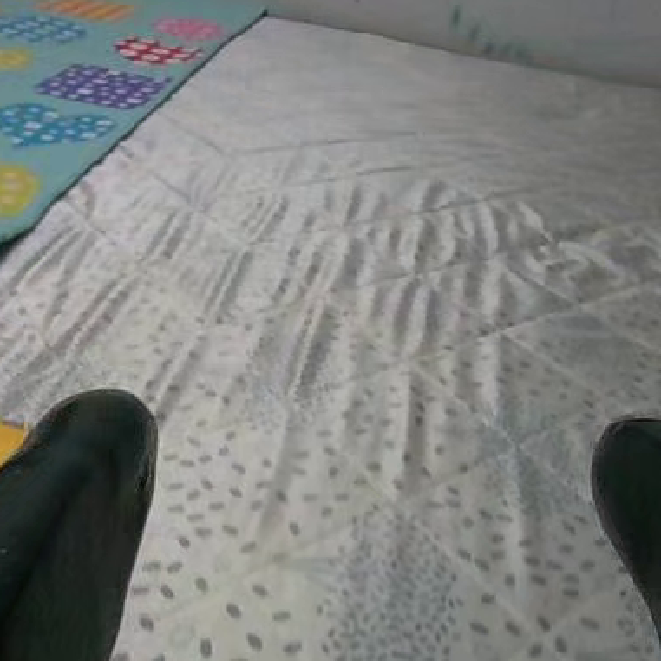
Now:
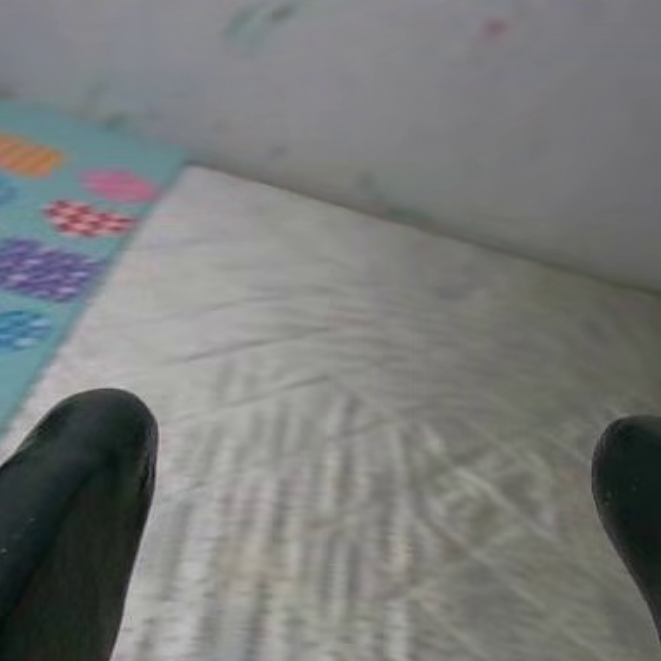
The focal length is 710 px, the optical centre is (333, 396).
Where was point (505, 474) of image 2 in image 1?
[620, 247]
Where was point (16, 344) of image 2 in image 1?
[77, 137]
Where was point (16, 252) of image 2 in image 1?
[83, 74]
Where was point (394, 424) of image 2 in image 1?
[486, 203]
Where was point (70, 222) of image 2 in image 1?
[139, 54]
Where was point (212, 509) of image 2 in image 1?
[277, 258]
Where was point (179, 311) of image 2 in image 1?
[249, 117]
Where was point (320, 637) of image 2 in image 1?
[393, 360]
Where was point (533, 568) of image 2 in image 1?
[653, 322]
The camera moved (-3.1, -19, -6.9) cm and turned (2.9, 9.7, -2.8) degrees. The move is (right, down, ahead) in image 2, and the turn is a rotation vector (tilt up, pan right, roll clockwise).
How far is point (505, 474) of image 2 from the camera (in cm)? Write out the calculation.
In image 1: (620, 247)
Lens distortion: small
With the camera's turn undone = (620, 247) rotated by (-2.9, -9.7, 2.8) degrees = (492, 301)
Disparity in y = 301 − 474 = -173 px
Pixels from centre = 301 − 396 = -95 px
Depth = (focal length × move down − pixels from centre × move ahead) / disparity = (710 × (-19) − (-95) × (-6.9)) / (-173) = (-13490 − 655.5) / (-173) = -14145.5 / (-173) = 81.8 cm
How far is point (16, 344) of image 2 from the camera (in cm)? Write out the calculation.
In image 1: (77, 137)
Lens distortion: small
With the camera's turn undone = (77, 137) rotated by (-2.9, -9.7, 2.8) degrees = (-49, 143)
Disparity in y = 143 − 344 = -201 px
Pixels from centre = 143 − 396 = -253 px
Depth = (focal length × move down − pixels from centre × move ahead) / disparity = (710 × (-19) − (-253) × (-6.9)) / (-201) = (-13490 − 1745.7) / (-201) = -15235.7 / (-201) = 75.8 cm
